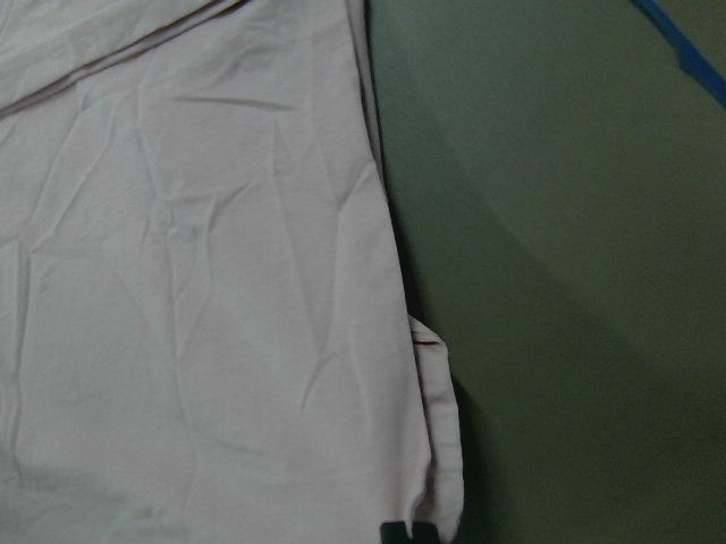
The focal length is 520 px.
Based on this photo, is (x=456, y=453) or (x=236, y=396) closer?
(x=456, y=453)

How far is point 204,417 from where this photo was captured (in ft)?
0.827

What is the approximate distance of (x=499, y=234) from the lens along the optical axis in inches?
9.18

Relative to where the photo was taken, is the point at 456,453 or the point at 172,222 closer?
the point at 456,453

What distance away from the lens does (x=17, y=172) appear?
0.911ft

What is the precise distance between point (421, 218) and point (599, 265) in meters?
0.079

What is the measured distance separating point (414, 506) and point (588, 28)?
20.7 centimetres

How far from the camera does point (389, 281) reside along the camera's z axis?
22.9 cm

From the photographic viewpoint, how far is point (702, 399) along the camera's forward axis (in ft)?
0.714

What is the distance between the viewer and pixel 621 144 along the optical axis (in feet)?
0.733

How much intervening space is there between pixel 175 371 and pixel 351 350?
94 millimetres

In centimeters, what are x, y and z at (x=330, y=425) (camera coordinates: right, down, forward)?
(-1.4, 6.4, 21.7)

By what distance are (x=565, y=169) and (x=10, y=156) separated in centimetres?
28.1

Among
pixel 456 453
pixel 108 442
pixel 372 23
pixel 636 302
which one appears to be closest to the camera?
pixel 456 453

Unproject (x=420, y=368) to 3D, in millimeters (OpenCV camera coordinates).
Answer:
(22, 40, 210)

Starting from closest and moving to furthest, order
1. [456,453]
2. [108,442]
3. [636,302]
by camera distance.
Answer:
[456,453] < [636,302] < [108,442]

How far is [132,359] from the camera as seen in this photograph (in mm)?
265

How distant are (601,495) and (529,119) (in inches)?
6.54

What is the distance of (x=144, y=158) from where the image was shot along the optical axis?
0.868 ft

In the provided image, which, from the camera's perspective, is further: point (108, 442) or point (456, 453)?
point (108, 442)

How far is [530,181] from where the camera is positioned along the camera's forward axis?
0.755 feet

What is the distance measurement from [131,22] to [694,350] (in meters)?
0.306

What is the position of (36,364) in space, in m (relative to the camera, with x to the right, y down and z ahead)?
(-0.173, 0.050, 0.276)
